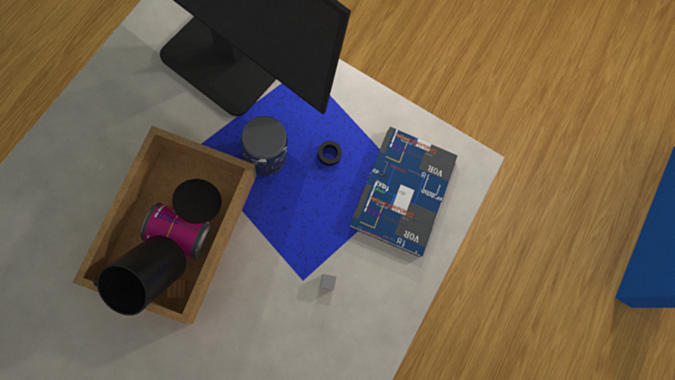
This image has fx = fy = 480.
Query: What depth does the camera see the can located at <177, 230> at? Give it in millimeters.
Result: 830 millimeters
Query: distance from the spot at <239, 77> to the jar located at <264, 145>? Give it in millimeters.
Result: 220 millimeters
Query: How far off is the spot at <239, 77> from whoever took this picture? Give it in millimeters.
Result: 985 millimeters
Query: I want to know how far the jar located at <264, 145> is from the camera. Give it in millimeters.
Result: 846 millimeters
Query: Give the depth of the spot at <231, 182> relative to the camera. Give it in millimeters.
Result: 937 millimeters
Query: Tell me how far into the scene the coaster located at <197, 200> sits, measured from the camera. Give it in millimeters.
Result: 856 millimeters
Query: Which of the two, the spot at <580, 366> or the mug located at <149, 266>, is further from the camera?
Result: the spot at <580, 366>
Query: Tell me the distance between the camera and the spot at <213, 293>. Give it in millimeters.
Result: 886 millimeters
